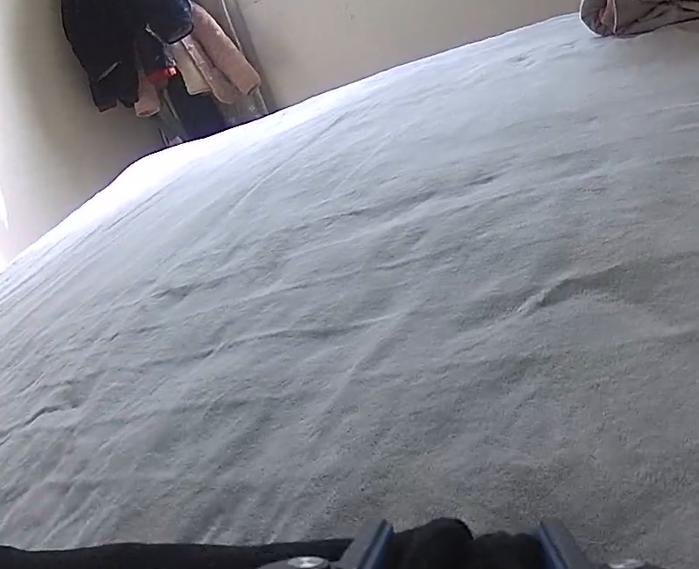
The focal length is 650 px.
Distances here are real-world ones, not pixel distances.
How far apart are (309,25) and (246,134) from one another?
130.3cm

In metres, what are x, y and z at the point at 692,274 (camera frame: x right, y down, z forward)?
(0.137, -0.007, 0.239)

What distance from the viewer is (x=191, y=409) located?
1.053ft

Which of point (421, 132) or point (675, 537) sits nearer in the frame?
point (675, 537)

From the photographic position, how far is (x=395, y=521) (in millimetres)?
188

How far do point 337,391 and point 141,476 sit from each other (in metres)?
0.102

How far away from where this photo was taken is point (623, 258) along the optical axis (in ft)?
0.894

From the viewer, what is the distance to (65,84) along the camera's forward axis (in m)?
2.451

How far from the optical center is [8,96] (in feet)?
7.241

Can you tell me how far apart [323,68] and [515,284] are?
2527 mm

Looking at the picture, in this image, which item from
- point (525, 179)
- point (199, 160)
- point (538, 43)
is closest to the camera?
point (525, 179)

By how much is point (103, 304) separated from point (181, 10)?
2.116m

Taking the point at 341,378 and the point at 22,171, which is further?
the point at 22,171

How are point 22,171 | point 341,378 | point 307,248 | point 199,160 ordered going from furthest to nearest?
point 22,171 → point 199,160 → point 307,248 → point 341,378

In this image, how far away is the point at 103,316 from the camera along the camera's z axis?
58.2 centimetres

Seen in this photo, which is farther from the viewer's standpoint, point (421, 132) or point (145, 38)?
point (145, 38)

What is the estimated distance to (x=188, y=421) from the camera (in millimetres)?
311

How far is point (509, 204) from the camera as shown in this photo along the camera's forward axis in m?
0.388

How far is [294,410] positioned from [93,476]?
0.120m

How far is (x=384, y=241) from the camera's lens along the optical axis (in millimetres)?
423

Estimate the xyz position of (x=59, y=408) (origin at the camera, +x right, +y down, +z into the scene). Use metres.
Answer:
(-0.210, 0.080, 0.427)

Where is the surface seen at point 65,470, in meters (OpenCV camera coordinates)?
(-0.163, 0.097, 0.331)

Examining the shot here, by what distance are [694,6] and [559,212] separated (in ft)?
2.126
